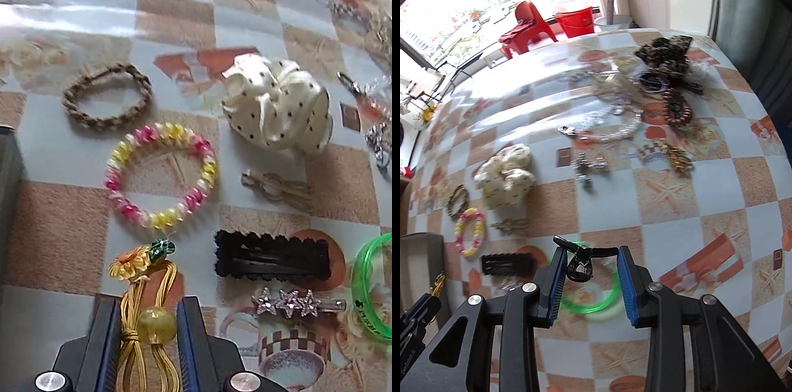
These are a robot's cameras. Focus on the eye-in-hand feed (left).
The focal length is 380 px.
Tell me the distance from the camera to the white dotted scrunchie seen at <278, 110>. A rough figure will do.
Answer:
0.23m.
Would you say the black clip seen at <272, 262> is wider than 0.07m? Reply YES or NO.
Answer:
NO.
